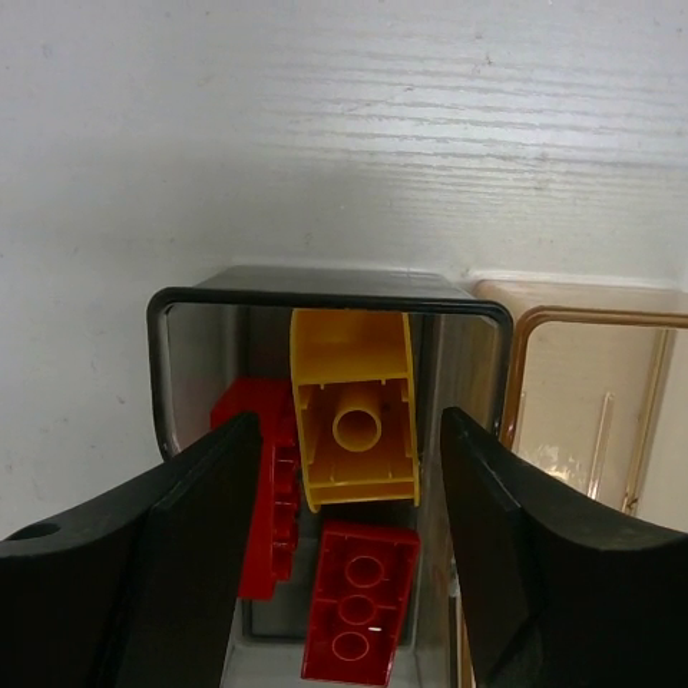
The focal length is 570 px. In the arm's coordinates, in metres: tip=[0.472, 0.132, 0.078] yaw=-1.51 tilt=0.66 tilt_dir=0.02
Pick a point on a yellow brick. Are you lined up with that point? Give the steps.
Yellow brick: pixel (354, 389)
Going straight down, the gripper lands at: (349, 420)
Error right in the picture: about 0.001 m
Error up in the picture: about 0.007 m
Picture right, in the arm's axes = (cos(yaw), sin(yaw)) = (cos(-1.51), sin(-1.51)) = (0.061, -0.998)
Picture up, in the arm's axes = (-sin(yaw), cos(yaw)) = (0.998, 0.061)
Move = error right * picture right + error up * picture up = 0.001 * (0.061, -0.998) + 0.007 * (0.998, 0.061) = (0.007, -0.001) m
New position = tip + move = (0.472, 0.132) + (0.007, -0.001) = (0.479, 0.131) m
Distance to move = sqrt(0.007^2 + (-0.001)^2) = 0.007 m
Lined up (within 0.02 m)? 0.007 < 0.02, so yes
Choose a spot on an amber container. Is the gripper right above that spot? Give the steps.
Amber container: pixel (655, 417)
Going straight down, the gripper lands at: (349, 420)
Error right in the picture: about 0.109 m
Error up in the picture: about -0.018 m
Picture right, in the arm's axes = (cos(yaw), sin(yaw)) = (cos(-1.51), sin(-1.51)) = (0.061, -0.998)
Picture up, in the arm's axes = (-sin(yaw), cos(yaw)) = (0.998, 0.061)
Move = error right * picture right + error up * picture up = 0.109 * (0.061, -0.998) + (-0.018) * (0.998, 0.061) = (-0.011, -0.110) m
New position = tip + move = (0.472, 0.132) + (-0.011, -0.110) = (0.461, 0.022) m
Distance to move = sqrt((-0.011)^2 + (-0.110)^2) = 0.111 m
Lined up (within 0.02 m)? 0.111 >= 0.02, so no
